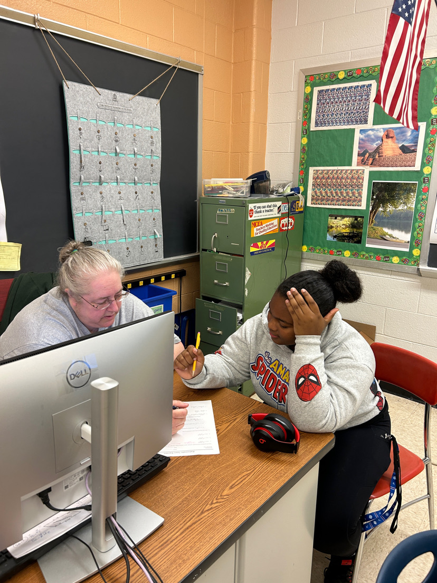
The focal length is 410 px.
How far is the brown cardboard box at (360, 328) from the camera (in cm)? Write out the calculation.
Edges: (344, 319), (371, 344)
Physical span: about 27.9 cm
Apparent span = sqrt((371 - 344)^2 + (344 - 319)^2) = 37 px
Depth = focal length * physical span / apparent span = 410 * 27.9 / 37 = 309.2 cm
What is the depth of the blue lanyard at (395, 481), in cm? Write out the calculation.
Edges: (392, 434), (375, 527)
Physical span: about 31.6 cm
Apparent span = sqrt((392 - 375)^2 + (527 - 434)^2) = 95 px
Depth = focal length * physical span / apparent span = 410 * 31.6 / 95 = 136.4 cm
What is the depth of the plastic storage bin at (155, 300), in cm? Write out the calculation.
Edges: (129, 290), (172, 303)
Physical span: about 30.3 cm
Apparent span = sqrt((172 - 129)^2 + (303 - 290)^2) = 45 px
Depth = focal length * physical span / apparent span = 410 * 30.3 / 45 = 276.1 cm
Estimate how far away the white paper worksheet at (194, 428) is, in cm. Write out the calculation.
Edges: (158, 452), (219, 452)
Physical span: about 17.4 cm
Apparent span = 219 - 158 = 61 px
Depth = focal length * physical span / apparent span = 410 * 17.4 / 61 = 117.0 cm
